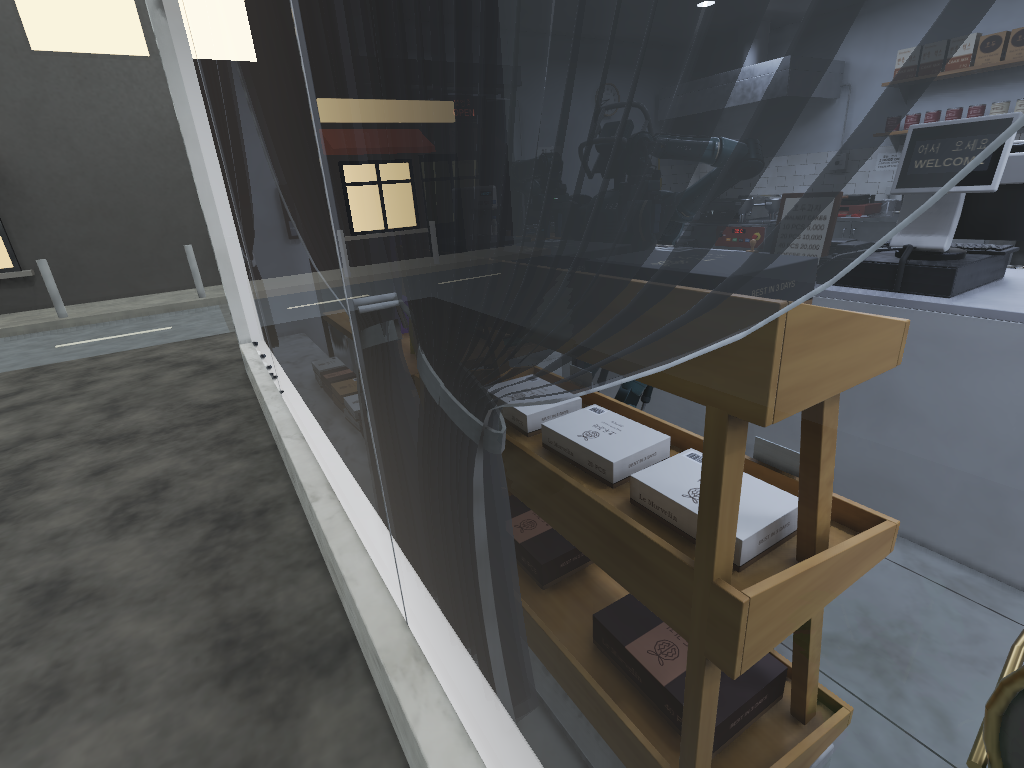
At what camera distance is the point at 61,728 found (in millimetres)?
1359

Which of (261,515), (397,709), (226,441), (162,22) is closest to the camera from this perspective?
(397,709)

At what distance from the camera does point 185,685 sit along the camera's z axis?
145.6 cm

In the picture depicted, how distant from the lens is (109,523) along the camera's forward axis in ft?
7.408

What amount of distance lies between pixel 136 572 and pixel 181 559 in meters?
0.150

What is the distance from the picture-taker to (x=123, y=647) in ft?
5.252

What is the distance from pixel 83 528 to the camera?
2235mm

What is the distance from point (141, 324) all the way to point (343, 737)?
6863 millimetres

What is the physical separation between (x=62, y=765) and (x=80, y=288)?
855.1cm

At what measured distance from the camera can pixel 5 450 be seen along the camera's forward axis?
10.076 ft

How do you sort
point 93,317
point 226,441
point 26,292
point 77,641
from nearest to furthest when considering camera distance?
point 77,641 → point 226,441 → point 93,317 → point 26,292

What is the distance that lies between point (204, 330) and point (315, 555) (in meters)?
4.938

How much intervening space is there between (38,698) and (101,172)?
8425mm

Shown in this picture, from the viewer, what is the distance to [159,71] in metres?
7.343

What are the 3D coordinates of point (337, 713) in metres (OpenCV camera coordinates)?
(-0.464, 0.877, 1.345)

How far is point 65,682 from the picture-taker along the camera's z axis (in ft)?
4.901

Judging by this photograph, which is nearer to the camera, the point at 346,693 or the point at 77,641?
the point at 346,693

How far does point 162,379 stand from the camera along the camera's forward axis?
4182 millimetres

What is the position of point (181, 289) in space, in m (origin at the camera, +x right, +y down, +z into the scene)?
(-5.363, -1.533, 8.199)

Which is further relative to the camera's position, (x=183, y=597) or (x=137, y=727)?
(x=183, y=597)

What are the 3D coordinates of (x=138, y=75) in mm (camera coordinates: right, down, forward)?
(-5349, -4418, 7236)

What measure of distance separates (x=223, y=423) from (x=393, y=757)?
2.618 meters

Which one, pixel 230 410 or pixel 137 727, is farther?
pixel 230 410
